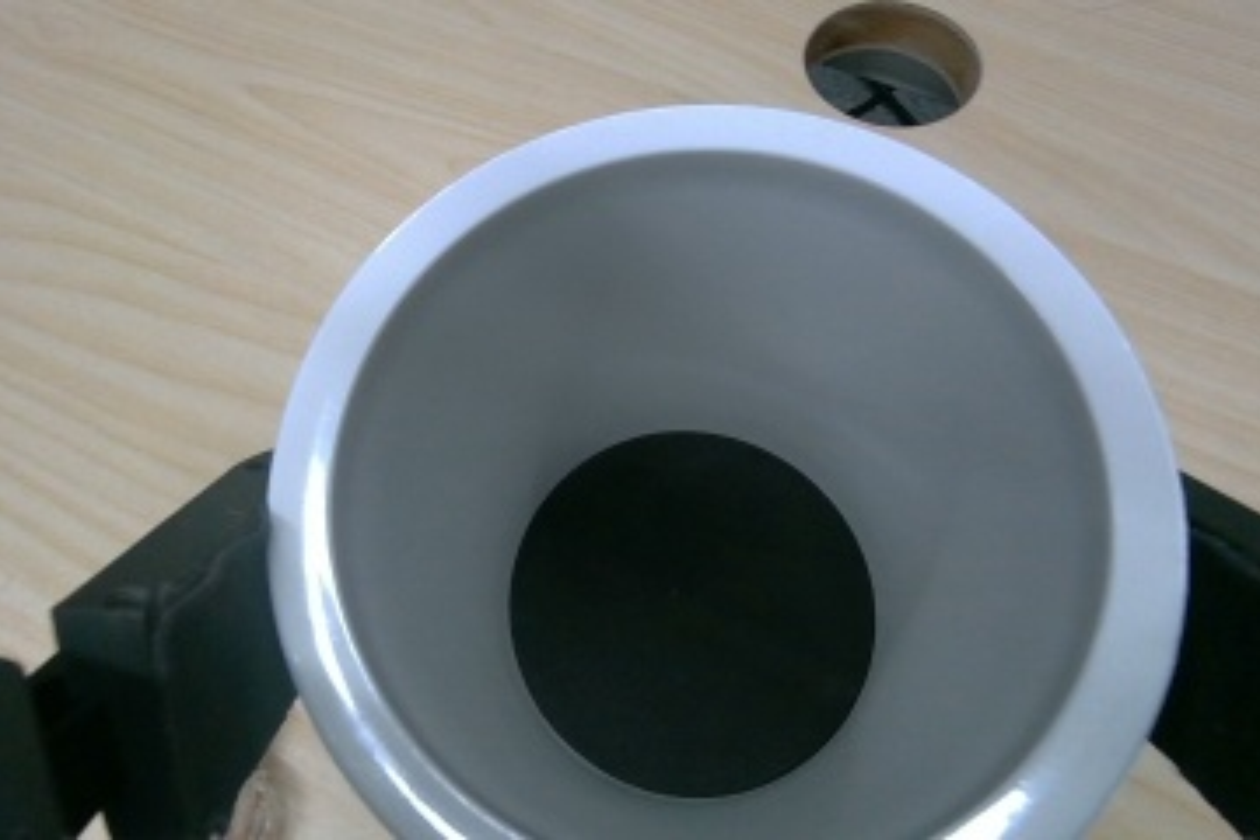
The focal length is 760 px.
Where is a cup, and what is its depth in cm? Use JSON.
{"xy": [726, 474], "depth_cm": 13.5}
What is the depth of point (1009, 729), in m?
0.066
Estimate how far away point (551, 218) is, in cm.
8.3
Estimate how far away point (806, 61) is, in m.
0.223
